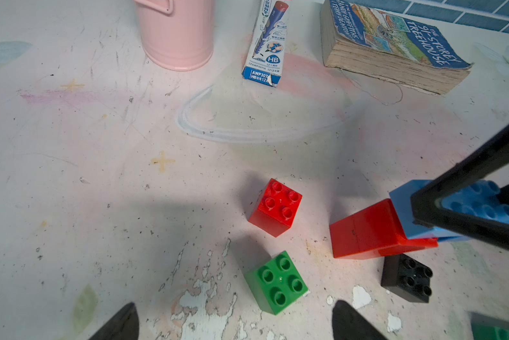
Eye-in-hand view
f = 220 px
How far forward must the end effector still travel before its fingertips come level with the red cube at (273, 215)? 8.9 centimetres
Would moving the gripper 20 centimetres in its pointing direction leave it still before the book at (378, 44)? yes
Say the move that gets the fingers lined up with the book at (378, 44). right: 20.1 centimetres and up: 11.2 centimetres
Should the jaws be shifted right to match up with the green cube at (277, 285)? yes
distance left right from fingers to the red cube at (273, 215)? right: 3.2 centimetres
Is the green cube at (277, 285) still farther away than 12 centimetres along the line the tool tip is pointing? no
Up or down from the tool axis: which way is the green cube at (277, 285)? down
